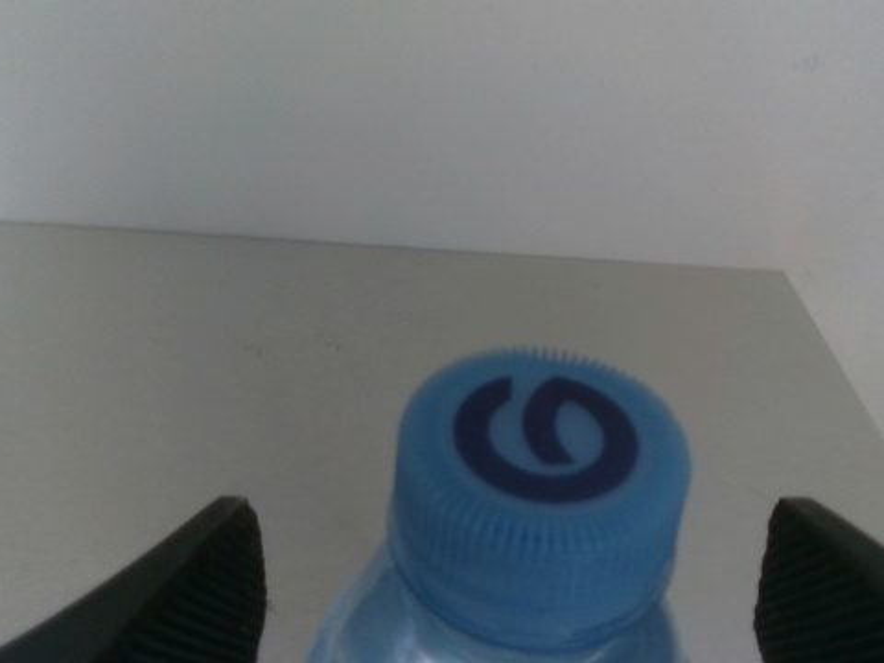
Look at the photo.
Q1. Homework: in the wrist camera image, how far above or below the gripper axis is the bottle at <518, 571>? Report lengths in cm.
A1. 8.9 cm down.

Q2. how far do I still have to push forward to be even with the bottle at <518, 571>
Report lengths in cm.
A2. 11.6 cm.

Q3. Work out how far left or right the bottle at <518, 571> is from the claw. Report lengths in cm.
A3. 0.8 cm to the right.

